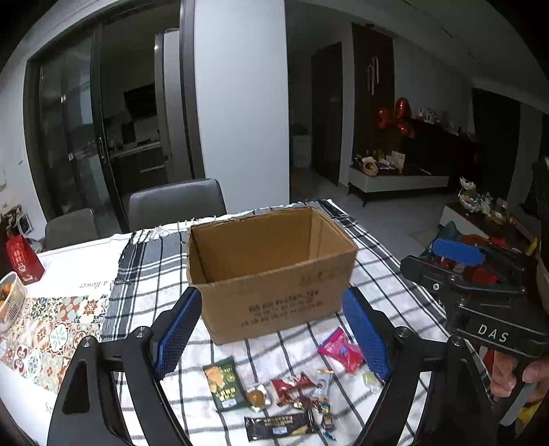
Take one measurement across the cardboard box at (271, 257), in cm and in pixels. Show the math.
Actual size ≈ 20.2 cm
Endpoints: (263, 214), (285, 328)
Size in the image = √((285 - 263)² + (328 - 214)²) = 116 px
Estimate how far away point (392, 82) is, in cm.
184.8
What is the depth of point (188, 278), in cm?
24.0
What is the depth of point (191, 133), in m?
1.169
